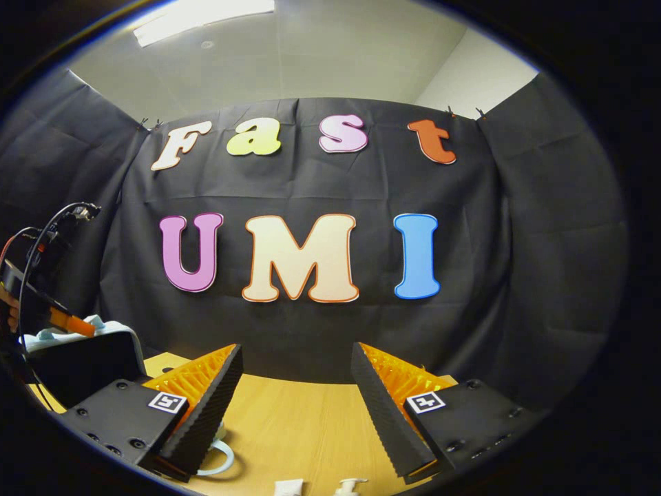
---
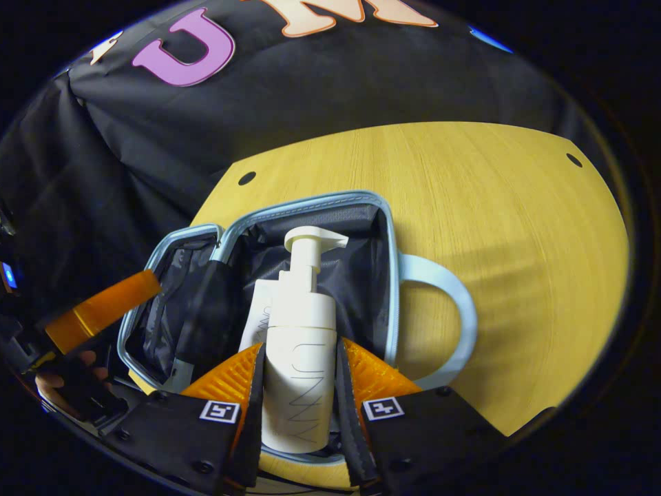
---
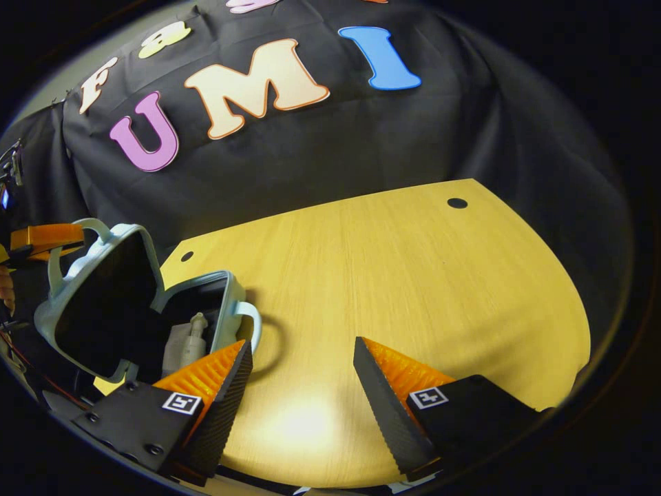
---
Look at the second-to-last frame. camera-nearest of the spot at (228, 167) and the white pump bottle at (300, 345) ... the white pump bottle at (300, 345)
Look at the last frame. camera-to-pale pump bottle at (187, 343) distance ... 30.7cm
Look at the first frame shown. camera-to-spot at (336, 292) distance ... 70.0cm
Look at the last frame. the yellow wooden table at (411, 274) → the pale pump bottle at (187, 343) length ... 43.4cm
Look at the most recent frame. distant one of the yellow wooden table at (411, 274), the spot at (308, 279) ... the spot at (308, 279)
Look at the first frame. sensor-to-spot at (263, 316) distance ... 68.3cm
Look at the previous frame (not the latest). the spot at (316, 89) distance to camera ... 45.2cm
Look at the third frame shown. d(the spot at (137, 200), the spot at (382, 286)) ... 104.7cm
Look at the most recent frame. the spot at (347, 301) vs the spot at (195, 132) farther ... the spot at (195, 132)
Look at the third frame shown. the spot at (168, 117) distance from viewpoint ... 46.6cm
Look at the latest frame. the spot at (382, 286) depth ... 37.6cm
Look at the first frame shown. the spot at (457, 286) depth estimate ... 69.2cm
